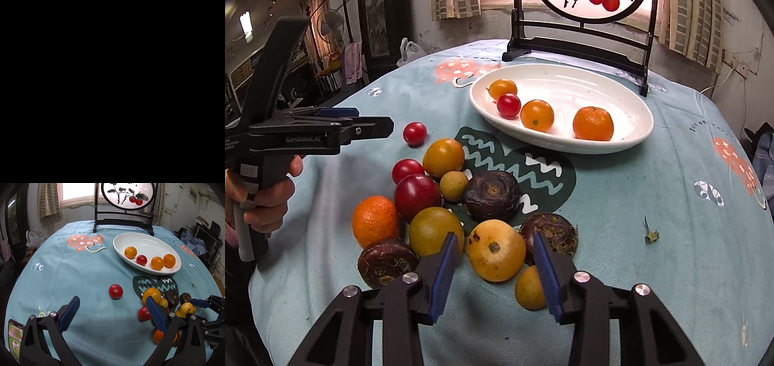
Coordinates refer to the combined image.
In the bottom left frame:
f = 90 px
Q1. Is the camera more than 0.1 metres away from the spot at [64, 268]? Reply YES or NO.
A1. YES

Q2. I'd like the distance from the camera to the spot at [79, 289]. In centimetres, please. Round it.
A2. The camera is 18 centimetres from the spot at [79, 289].

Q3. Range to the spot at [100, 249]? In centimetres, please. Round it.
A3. Depth: 29 centimetres.

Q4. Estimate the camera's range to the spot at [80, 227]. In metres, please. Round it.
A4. Its depth is about 0.46 metres.

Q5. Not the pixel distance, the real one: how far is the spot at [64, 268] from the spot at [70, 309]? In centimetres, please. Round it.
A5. Approximately 17 centimetres.

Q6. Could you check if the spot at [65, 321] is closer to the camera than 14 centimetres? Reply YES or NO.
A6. YES

